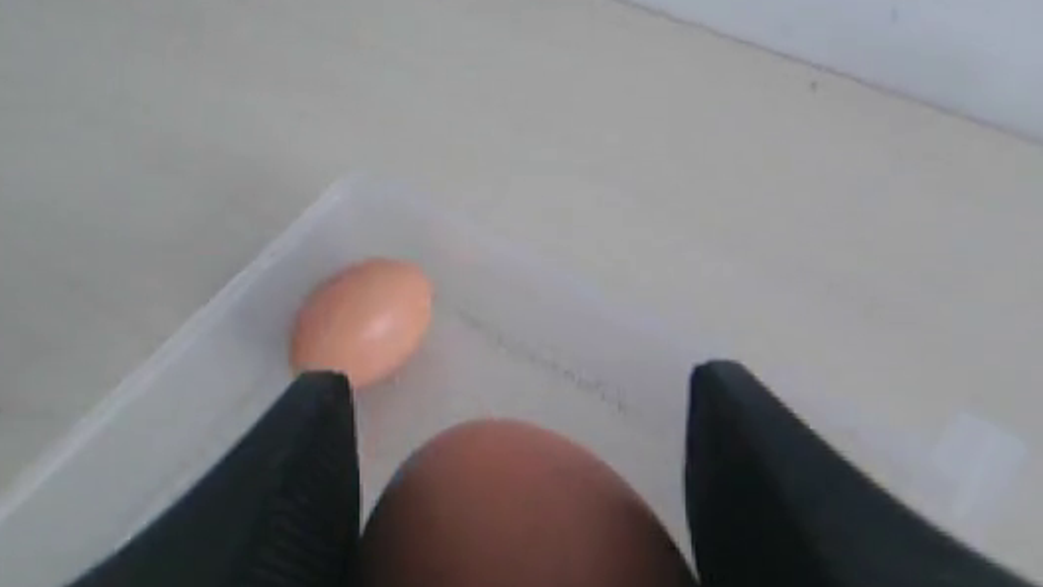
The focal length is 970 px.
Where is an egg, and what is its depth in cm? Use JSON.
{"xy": [512, 562], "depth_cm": 9.6}
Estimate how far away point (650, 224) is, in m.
0.421
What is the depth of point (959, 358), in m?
0.367
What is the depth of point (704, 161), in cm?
44.3
